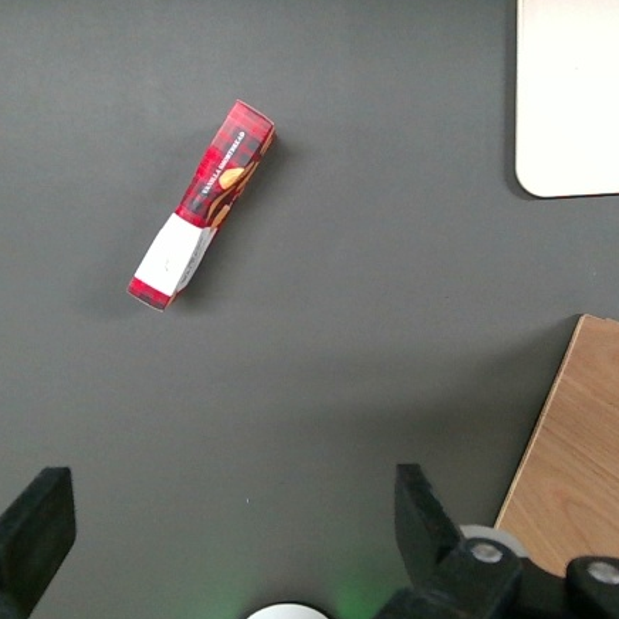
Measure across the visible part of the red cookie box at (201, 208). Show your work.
Physical size ≈ 20.9 cm
Edge pixels: (146, 304), (258, 113)
Size in pixels = √((258 - 146)² + (304 - 113)²) = 221 px
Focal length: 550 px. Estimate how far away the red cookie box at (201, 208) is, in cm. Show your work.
Depth = focal length · physical size / size in pixels = 550 · 20.9 / 221 = 52.0 cm
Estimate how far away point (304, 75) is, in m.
0.590
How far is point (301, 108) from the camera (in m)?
0.596
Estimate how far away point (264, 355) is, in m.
0.644
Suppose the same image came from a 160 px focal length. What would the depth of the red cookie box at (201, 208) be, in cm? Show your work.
Depth = focal length · physical size / size in pixels = 160 · 20.9 / 221 = 15.1 cm
